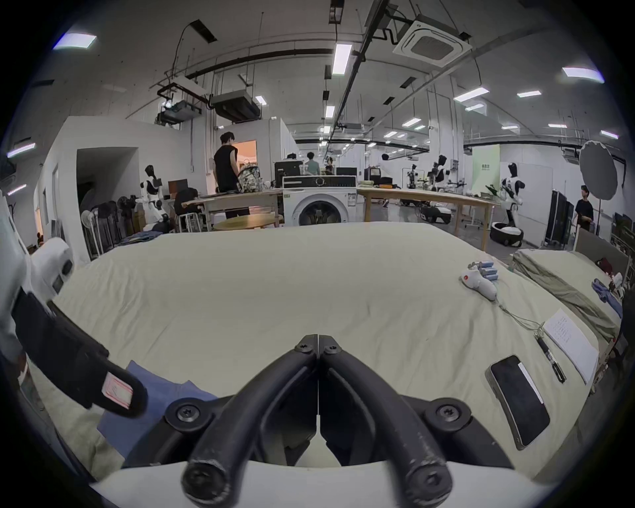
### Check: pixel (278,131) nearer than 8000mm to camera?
Yes

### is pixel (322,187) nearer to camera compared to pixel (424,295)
No

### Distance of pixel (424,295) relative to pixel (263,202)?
Approximately 1540mm

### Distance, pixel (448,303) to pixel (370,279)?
Approximately 201mm

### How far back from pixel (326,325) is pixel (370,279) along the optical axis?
Approximately 138mm

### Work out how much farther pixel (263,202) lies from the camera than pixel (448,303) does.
Approximately 1272mm

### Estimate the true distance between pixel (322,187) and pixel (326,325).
Approximately 1246mm

